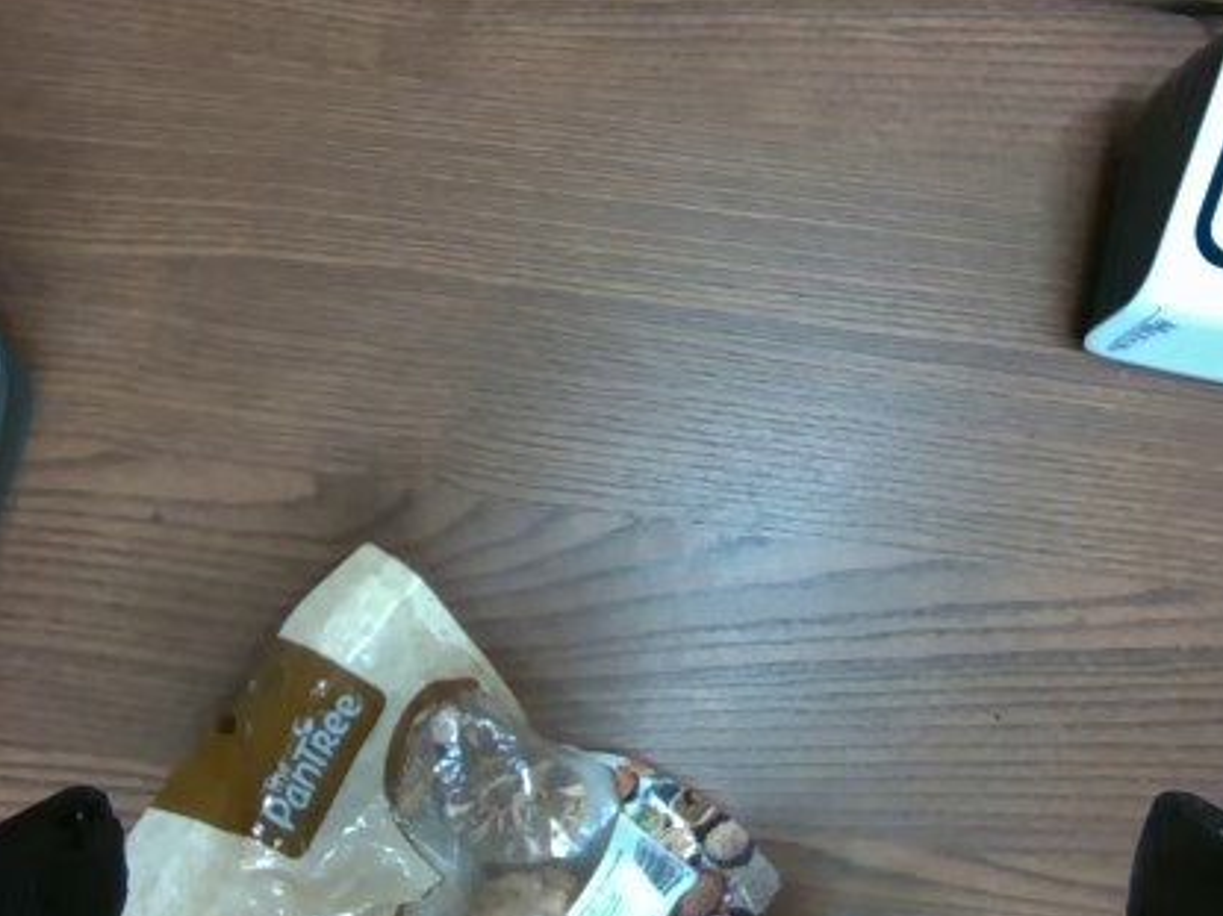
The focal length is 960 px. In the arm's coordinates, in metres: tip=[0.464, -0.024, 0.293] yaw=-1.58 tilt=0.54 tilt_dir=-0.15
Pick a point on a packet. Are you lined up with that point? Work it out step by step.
Packet: at (378, 832)
Where the gripper would land: (553, 647)
Offset right in the image ≈ -0.064 m
Offset up in the image ≈ -0.066 m
Image right, in the arm's axes = (cos(yaw), sin(yaw)) = (cos(-1.58), sin(-1.58)) = (-0.009, -1.000)
Image up, in the arm's axes = (-sin(yaw), cos(yaw)) = (1.000, -0.009)
Move = offset right * image right + offset up * image up = -0.064 * (-0.009, -1.000) + (-0.066) * (1.000, -0.009) = (-0.065, 0.065) m
New position = tip + move = (0.464, -0.024) + (-0.065, 0.065) = (0.399, 0.041) m
Distance to move = sqrt((-0.065)^2 + 0.065^2) = 0.092 m
Lined up (within 0.02 m)? 0.092 >= 0.02, so no
